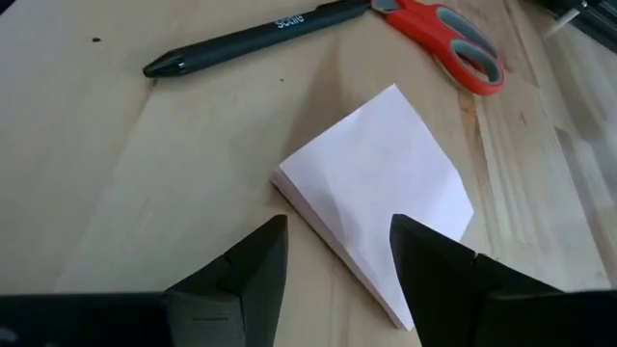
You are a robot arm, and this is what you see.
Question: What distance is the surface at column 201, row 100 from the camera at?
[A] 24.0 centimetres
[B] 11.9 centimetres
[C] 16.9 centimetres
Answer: [B]

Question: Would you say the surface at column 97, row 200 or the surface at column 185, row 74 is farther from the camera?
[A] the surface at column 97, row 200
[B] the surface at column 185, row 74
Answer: [B]

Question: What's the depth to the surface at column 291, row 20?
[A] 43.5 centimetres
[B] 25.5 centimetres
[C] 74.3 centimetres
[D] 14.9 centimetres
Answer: [D]

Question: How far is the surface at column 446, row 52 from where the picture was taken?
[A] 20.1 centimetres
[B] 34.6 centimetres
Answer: [A]

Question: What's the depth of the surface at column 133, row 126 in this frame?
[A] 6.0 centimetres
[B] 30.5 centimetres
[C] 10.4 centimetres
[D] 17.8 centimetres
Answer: [C]

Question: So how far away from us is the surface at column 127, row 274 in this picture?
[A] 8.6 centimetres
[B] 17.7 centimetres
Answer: [A]

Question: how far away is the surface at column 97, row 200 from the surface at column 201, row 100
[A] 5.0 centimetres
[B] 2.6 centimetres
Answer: [A]

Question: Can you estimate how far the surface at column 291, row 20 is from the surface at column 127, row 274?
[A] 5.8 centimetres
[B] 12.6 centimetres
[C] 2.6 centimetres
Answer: [B]

